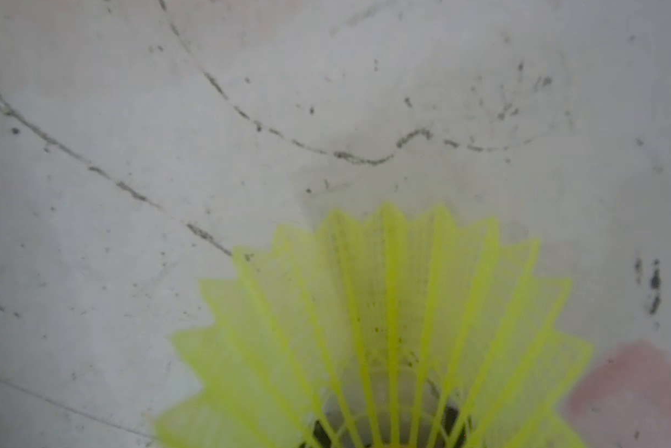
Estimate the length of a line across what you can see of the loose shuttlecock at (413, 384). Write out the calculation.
Real span ~ 9.8 cm
Endpoints: (200, 384), (574, 384)
Span in the image = 574 - 200 = 374 px
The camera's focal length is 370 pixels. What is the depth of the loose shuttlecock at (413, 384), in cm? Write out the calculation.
Distance = focal length * real span / span in the image = 370 * 9.8 / 374 = 9.7 cm
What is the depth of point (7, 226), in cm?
9.4
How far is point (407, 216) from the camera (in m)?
0.089
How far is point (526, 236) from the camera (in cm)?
8.8
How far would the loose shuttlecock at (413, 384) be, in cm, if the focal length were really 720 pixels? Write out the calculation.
Distance = focal length * real span / span in the image = 720 * 9.8 / 374 = 18.9 cm
